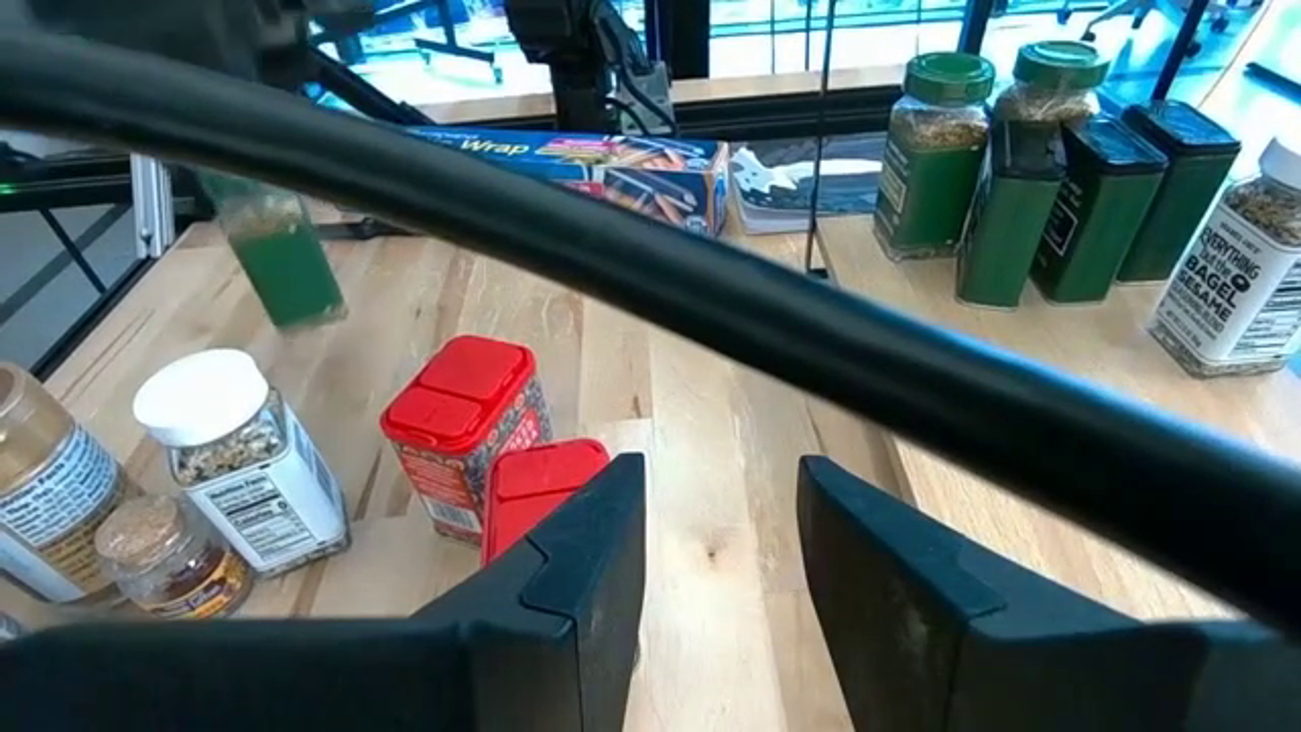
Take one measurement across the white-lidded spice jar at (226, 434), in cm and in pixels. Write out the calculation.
Physical size ~ 10.9 cm
Edge pixels: (177, 361), (310, 560)
Size in pixels = sqrt((310 - 177)**2 + (560 - 361)**2) = 239 px
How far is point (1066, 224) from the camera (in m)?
0.339
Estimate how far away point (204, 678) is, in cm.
3.5
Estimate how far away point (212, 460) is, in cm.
26.1
